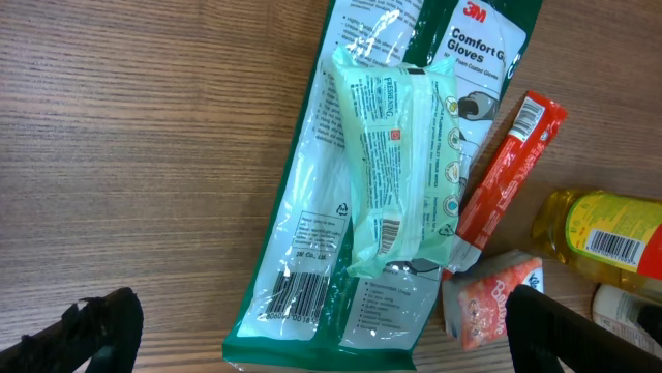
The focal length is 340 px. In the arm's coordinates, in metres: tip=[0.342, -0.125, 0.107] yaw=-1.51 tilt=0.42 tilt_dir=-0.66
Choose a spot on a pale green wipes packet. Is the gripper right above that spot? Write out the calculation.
Pale green wipes packet: pixel (398, 103)
Where the gripper would land: (280, 219)
Offset right in the image ~ 0.060 m
Offset up in the image ~ 0.066 m
Image right, in the arm's axes = (cos(yaw), sin(yaw)) = (cos(-1.51), sin(-1.51)) = (0.061, -0.998)
Image up, in the arm's axes = (-sin(yaw), cos(yaw)) = (0.998, 0.061)
Move = offset right * image right + offset up * image up = 0.060 * (0.061, -0.998) + 0.066 * (0.998, 0.061) = (0.070, -0.056) m
New position = tip + move = (0.342, -0.125) + (0.070, -0.056) = (0.412, -0.181) m
Distance to move = sqrt(0.070**2 + (-0.056)**2) = 0.090 m
Lined up (within 0.02 m)? 0.090 >= 0.02, so no
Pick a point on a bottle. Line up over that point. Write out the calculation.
Bottle: pixel (596, 228)
Where the gripper would land: (280, 219)
Offset right in the image ~ 0.214 m
Offset up in the image ~ -0.013 m
Image right, in the arm's axes = (cos(yaw), sin(yaw)) = (cos(-1.51), sin(-1.51)) = (0.061, -0.998)
Image up, in the arm's axes = (-sin(yaw), cos(yaw)) = (0.998, 0.061)
Move = offset right * image right + offset up * image up = 0.214 * (0.061, -0.998) + (-0.013) * (0.998, 0.061) = (0.000, -0.214) m
New position = tip + move = (0.342, -0.125) + (0.000, -0.214) = (0.342, -0.339) m
Distance to move = sqrt(0.000**2 + (-0.214)**2) = 0.214 m
Already lined up (within 0.02 m)? 0.214 >= 0.02, so no
